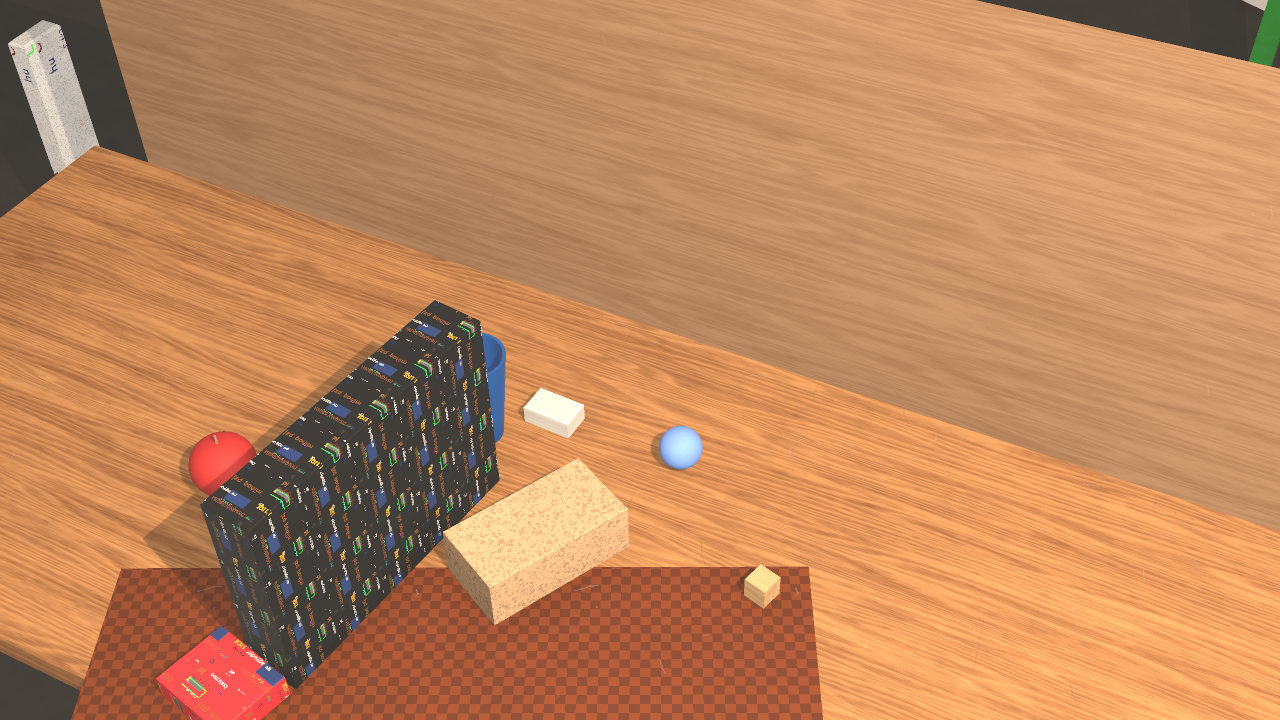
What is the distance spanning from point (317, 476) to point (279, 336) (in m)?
0.460

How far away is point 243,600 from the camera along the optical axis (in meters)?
1.213

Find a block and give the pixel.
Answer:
[762,586]

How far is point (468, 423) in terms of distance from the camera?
1.344m

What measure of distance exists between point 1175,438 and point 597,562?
1.966 feet

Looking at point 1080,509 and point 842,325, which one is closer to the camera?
point 1080,509

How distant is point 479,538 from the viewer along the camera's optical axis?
131.5cm

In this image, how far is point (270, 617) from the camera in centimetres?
120.1

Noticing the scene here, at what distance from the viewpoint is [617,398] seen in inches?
59.85

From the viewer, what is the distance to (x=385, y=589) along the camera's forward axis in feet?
4.369

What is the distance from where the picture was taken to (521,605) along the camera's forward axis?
1.322m

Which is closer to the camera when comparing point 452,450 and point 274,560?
point 274,560

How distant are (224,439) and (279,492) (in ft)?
0.918

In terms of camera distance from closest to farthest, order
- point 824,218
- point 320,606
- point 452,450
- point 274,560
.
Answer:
point 274,560, point 320,606, point 452,450, point 824,218

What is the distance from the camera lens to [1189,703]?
124.6 cm

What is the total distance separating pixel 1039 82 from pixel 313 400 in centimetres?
78.2

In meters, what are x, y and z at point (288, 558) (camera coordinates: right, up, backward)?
(-0.283, -0.160, -1.182)

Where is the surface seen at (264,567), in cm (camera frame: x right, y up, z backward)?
(-29.6, -16.4, -115.8)
